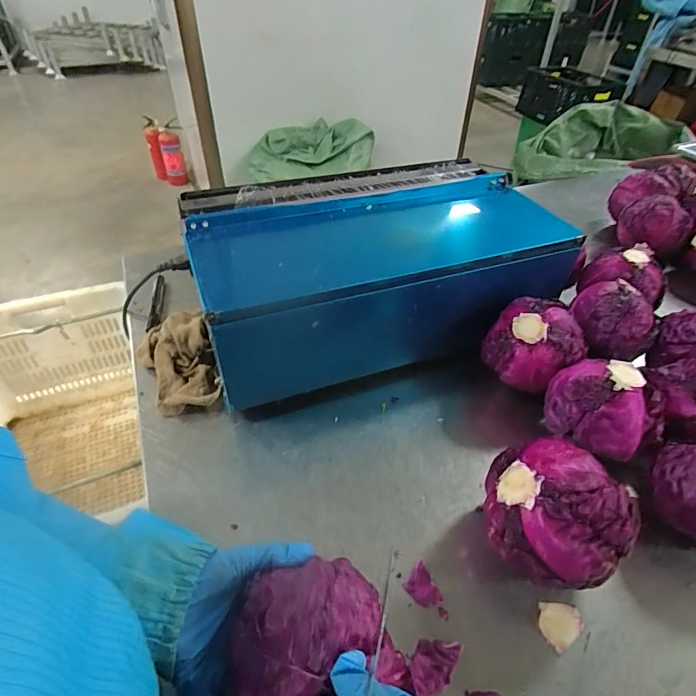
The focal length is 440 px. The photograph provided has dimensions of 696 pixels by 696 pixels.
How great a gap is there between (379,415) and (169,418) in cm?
26.8

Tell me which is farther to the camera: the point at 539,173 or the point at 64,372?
the point at 539,173

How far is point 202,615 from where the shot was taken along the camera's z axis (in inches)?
12.52

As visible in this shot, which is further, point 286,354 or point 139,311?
point 139,311

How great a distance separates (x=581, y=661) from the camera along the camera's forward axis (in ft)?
1.25

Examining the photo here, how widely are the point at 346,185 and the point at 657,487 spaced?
0.57m

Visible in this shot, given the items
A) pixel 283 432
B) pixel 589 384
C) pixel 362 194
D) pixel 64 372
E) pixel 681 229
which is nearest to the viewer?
pixel 589 384

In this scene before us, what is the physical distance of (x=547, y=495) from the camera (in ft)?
1.22

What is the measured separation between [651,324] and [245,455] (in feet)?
1.85

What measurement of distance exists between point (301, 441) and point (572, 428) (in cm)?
31.4

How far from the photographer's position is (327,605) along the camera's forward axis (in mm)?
297

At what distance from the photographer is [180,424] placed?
1.834ft

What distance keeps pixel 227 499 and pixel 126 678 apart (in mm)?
250

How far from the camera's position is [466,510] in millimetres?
482

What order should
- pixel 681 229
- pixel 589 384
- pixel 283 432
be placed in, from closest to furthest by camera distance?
pixel 589 384, pixel 283 432, pixel 681 229

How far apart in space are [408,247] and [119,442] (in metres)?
0.87

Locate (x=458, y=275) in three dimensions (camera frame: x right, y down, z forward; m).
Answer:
(0.138, -0.090, 0.550)

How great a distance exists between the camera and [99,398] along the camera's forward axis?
1160mm

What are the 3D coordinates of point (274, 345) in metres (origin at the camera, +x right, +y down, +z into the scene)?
(-0.084, -0.003, 0.503)

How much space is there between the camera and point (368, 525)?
46.2 centimetres

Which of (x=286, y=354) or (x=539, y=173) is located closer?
(x=286, y=354)

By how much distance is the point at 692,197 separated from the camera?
2.951ft

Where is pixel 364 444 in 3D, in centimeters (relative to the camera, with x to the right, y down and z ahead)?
(2.0, 11.8, 54.1)
